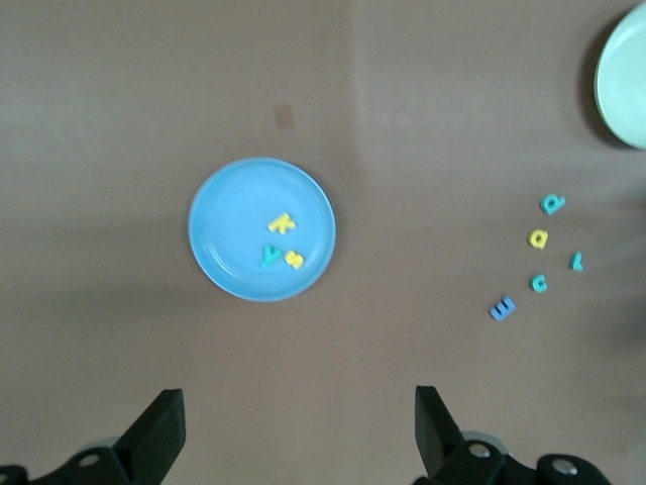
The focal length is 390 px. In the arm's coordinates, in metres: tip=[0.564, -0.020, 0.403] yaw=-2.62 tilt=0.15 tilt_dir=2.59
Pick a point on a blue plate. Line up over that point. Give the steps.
Blue plate: at (256, 263)
Spot straight below the gripper: (297, 228)
Offset right in the picture ≈ -0.060 m
Offset up in the picture ≈ -0.048 m
Picture right, in the arm's axes = (cos(yaw), sin(yaw)) = (cos(-2.62), sin(-2.62)) = (-0.867, -0.498)
Picture up, in the arm's axes = (-sin(yaw), cos(yaw)) = (0.498, -0.867)
Move = offset right × picture right + offset up × picture up = -0.060 × (-0.867, -0.498) + (-0.048) × (0.498, -0.867) = (0.028, 0.071) m
Target = tip + move = (0.564, -0.020) + (0.028, 0.071) = (0.592, 0.051) m
Length of the move = √(0.028² + 0.071²) = 0.076 m
Lined up before moving (within 0.02 m)? 0.076 ≥ 0.02, so no
